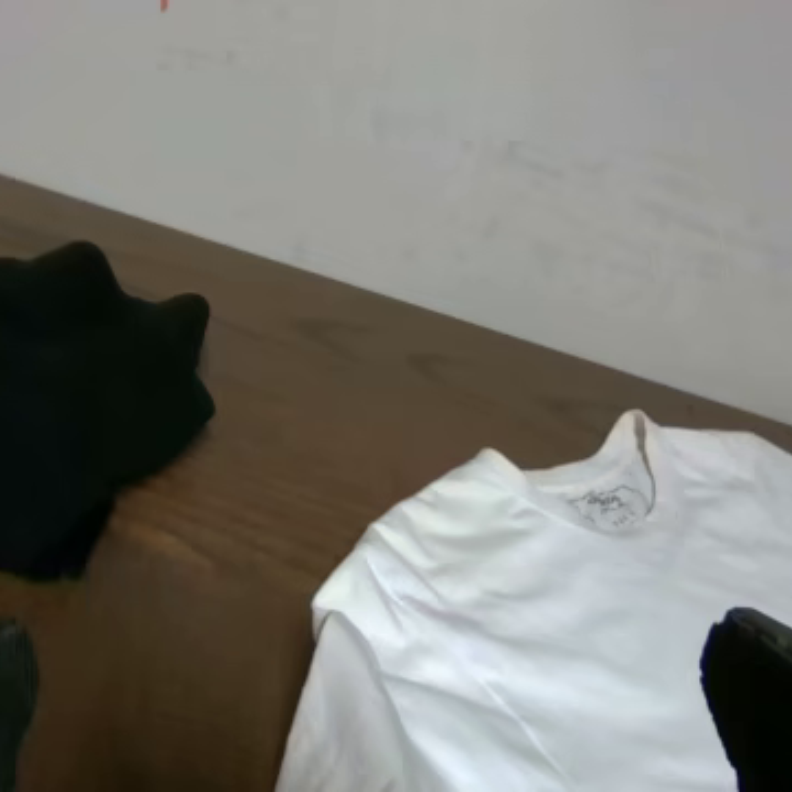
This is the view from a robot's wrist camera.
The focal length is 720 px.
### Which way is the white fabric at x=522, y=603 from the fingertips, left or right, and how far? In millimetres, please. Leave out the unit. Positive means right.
73

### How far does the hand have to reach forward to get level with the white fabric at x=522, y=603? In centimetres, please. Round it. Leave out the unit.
20

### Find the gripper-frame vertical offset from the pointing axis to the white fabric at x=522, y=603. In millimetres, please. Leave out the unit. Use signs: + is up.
-172

